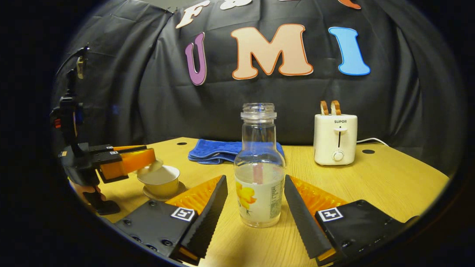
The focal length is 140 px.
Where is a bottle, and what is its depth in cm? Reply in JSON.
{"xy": [259, 166], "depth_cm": 12.7}
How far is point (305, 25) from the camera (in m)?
0.504
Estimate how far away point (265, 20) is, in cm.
56.0
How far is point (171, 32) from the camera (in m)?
0.738
